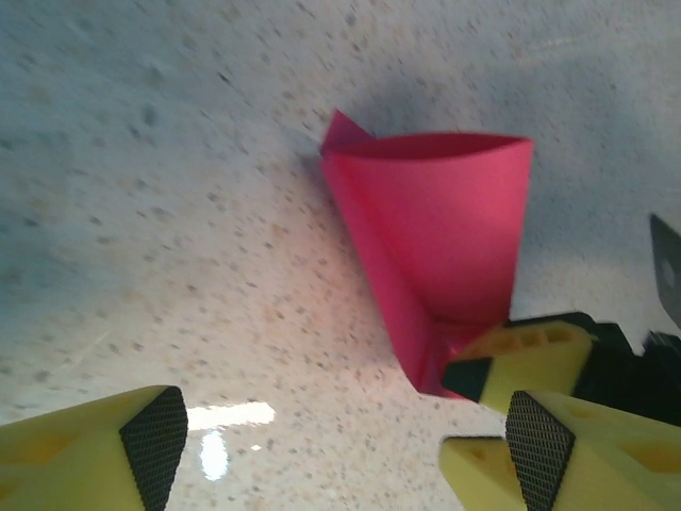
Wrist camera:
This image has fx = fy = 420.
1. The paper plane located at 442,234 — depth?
15.9cm
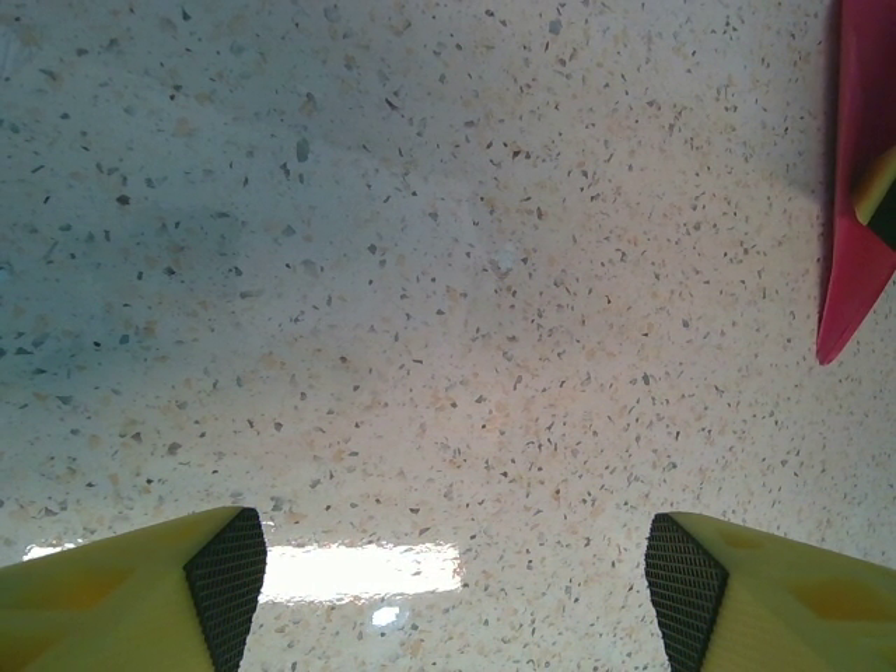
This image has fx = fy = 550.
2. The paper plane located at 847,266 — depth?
23.2cm
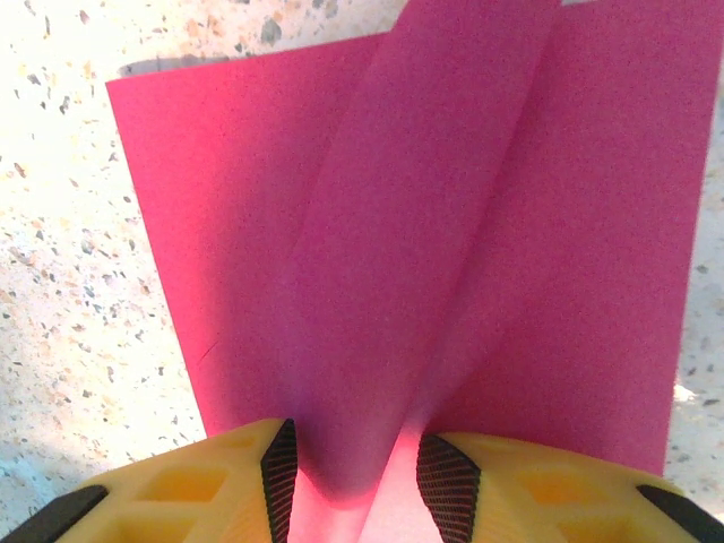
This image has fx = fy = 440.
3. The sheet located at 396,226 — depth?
7.4cm
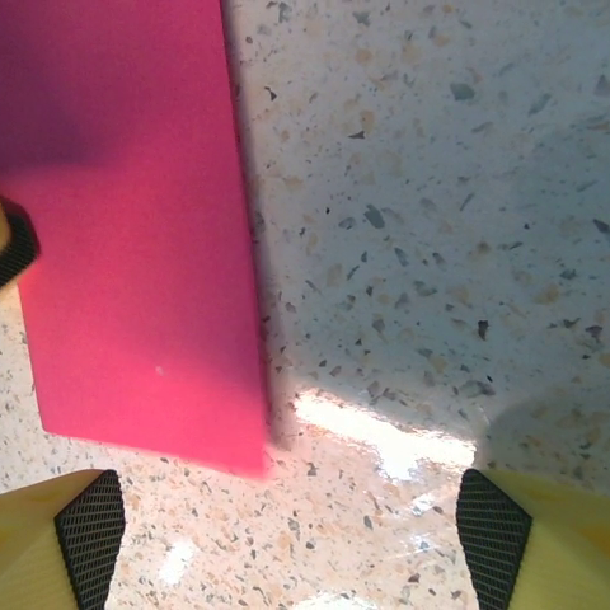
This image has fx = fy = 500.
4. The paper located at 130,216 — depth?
12.9cm
